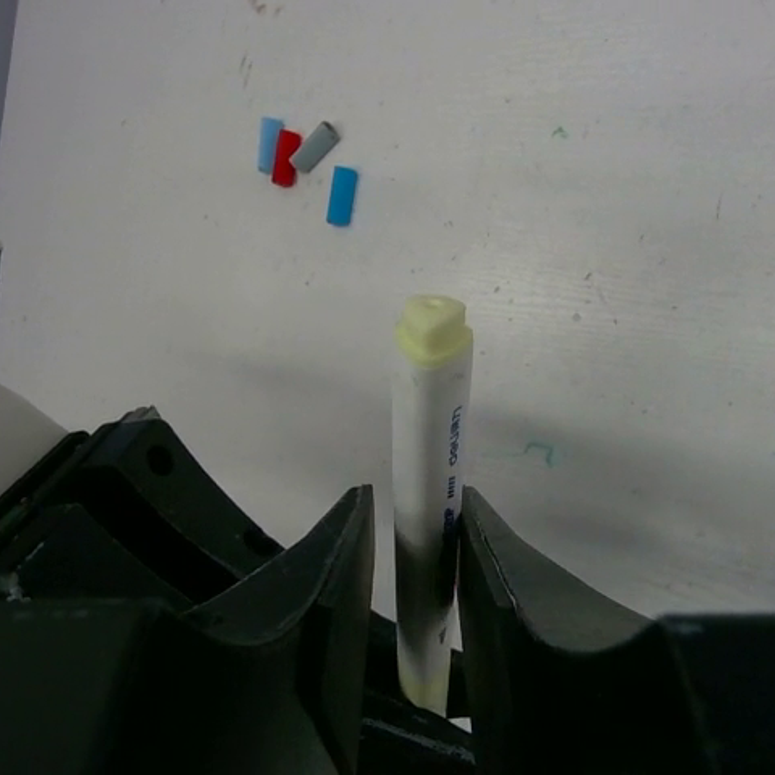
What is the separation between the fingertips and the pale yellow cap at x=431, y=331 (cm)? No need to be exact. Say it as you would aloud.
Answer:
Five centimetres.
